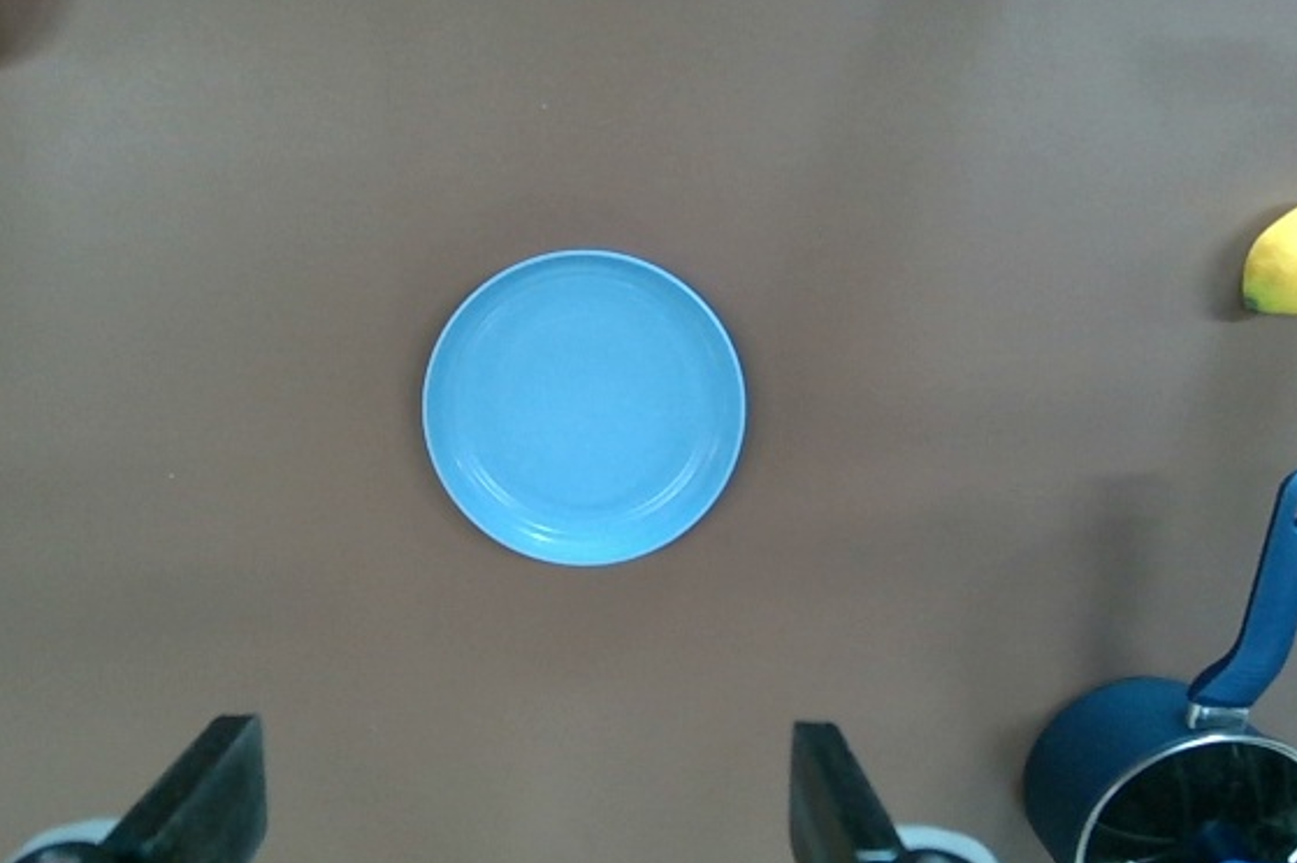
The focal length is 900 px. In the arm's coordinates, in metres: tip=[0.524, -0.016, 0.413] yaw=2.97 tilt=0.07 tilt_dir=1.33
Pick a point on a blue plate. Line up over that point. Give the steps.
Blue plate: pixel (585, 379)
Spot straight below the gripper: (575, 386)
Offset right in the image: about 0.006 m
Offset up in the image: about 0.005 m
Image right, in the arm's axes = (cos(yaw), sin(yaw)) = (cos(2.97), sin(2.97)) = (-0.985, 0.171)
Image up, in the arm's axes = (-sin(yaw), cos(yaw)) = (-0.171, -0.985)
Move = offset right * image right + offset up * image up = 0.006 * (-0.985, 0.171) + 0.005 * (-0.171, -0.985) = (-0.007, -0.004) m
Target = tip + move = (0.524, -0.016) + (-0.007, -0.004) = (0.517, -0.020) m
Length of the move = sqrt((-0.007)^2 + (-0.004)^2) = 0.008 m
Lined up before the move (within 0.02 m)? 0.008 < 0.02, so yes
